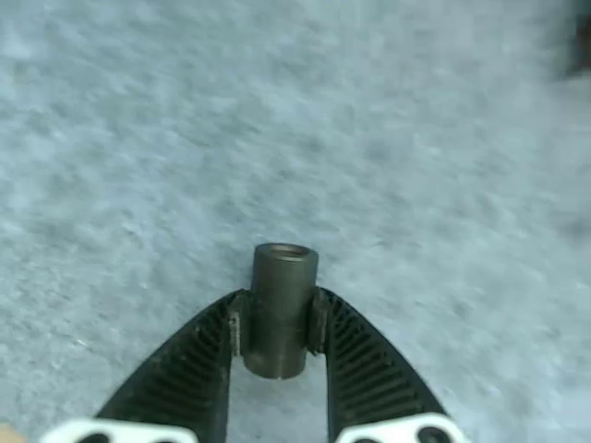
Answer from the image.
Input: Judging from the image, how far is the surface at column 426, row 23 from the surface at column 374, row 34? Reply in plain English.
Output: Close to 1.4 cm.
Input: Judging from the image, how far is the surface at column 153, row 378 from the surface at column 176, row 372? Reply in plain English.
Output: Close to 0.5 cm.
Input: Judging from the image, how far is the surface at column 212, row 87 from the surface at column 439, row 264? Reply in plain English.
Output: Close to 8.5 cm.
